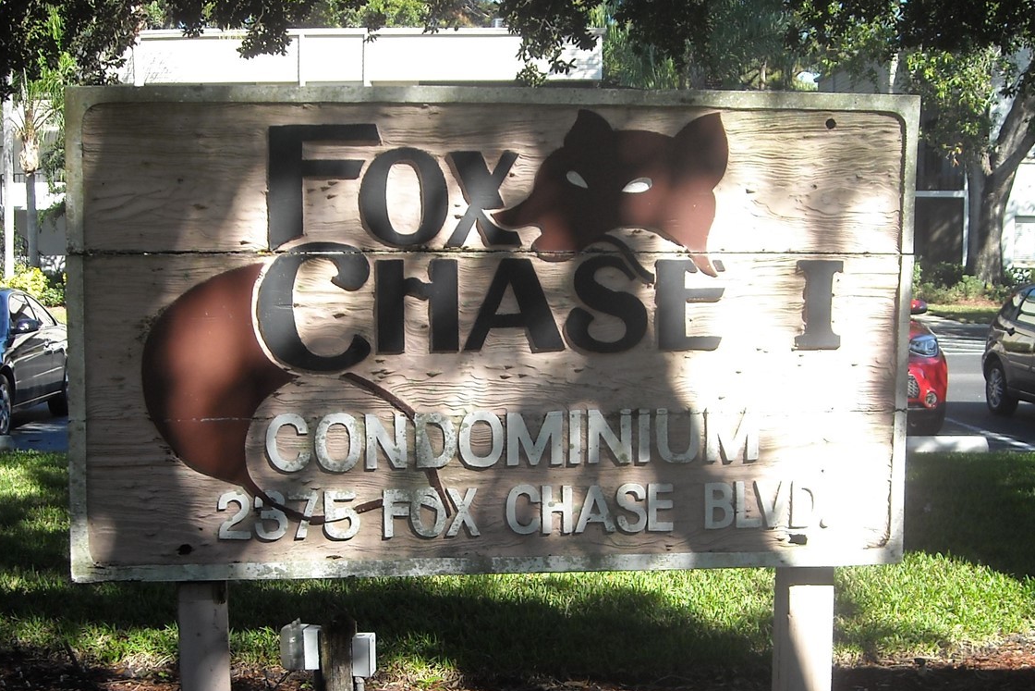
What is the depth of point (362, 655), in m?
4.887
